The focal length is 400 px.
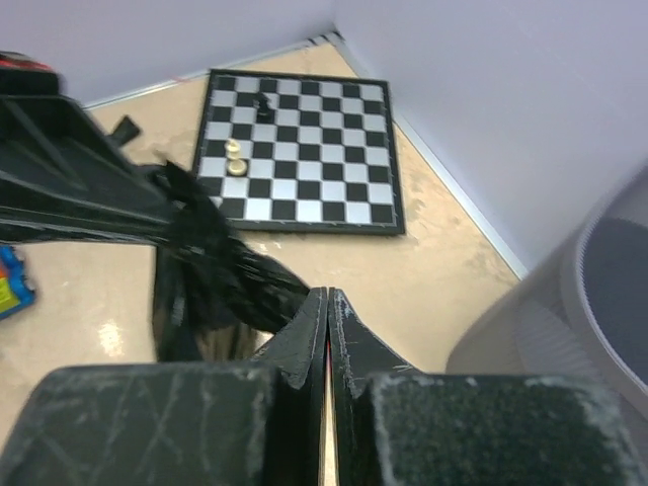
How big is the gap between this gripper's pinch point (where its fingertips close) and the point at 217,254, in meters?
0.049

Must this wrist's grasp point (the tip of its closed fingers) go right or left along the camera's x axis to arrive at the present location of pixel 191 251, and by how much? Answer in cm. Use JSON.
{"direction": "left", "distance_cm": 5.3}

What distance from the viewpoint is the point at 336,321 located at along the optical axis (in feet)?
0.351

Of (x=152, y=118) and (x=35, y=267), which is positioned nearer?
(x=35, y=267)

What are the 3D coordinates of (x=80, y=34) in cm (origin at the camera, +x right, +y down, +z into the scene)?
(-38.6, -32.9, 60.3)

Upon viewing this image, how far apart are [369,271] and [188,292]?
416mm

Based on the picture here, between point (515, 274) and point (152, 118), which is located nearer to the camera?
point (515, 274)

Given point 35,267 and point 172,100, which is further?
point 172,100

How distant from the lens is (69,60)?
62.2 centimetres

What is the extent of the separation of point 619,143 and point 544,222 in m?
0.147

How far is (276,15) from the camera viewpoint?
2.440ft

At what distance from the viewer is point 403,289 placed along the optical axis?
0.556 m

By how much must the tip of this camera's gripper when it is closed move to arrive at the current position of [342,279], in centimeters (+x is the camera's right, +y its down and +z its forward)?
(1.6, 2.5, 40.4)

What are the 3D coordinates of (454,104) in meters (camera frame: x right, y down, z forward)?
(0.187, -0.222, 0.608)

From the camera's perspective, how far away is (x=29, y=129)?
151 millimetres

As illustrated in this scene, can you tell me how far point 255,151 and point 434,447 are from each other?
0.619 metres

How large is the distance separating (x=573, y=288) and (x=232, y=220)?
43.0 cm

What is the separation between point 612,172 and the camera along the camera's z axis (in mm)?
440

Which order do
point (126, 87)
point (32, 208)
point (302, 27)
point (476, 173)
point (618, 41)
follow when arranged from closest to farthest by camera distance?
point (32, 208) → point (618, 41) → point (476, 173) → point (126, 87) → point (302, 27)

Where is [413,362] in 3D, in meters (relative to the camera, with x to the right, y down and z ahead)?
(0.105, 0.146, 0.511)

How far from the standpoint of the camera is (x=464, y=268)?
58.0 cm

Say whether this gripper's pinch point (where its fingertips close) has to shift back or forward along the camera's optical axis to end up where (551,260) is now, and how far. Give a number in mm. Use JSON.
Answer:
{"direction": "forward", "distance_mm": 169}

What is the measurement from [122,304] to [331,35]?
2.097ft

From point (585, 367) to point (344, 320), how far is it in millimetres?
225

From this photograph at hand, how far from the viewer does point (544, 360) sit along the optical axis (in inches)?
11.64

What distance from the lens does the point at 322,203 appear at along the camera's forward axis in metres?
0.583

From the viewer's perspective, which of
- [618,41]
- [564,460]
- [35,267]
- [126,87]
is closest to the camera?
[564,460]
